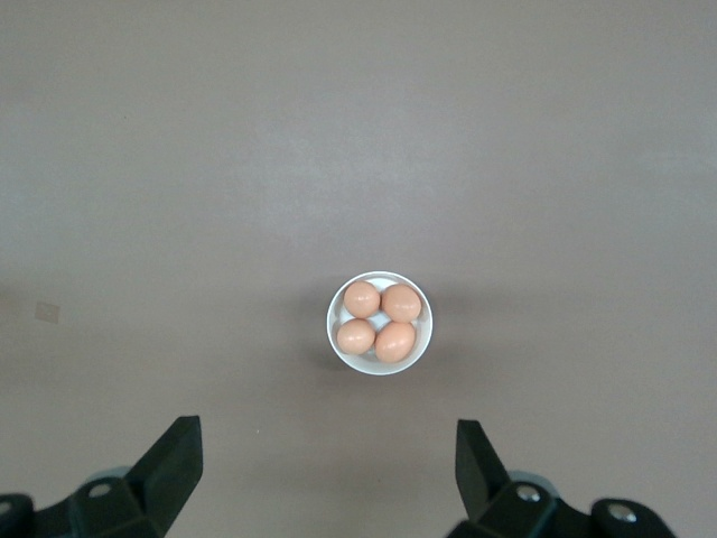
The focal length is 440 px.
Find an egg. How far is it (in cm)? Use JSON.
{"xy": [397, 336], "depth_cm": 49.3}
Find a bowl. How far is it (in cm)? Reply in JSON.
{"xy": [364, 363], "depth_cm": 50.2}
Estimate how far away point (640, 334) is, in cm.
53.8
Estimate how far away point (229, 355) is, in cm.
54.4
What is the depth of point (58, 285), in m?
0.54
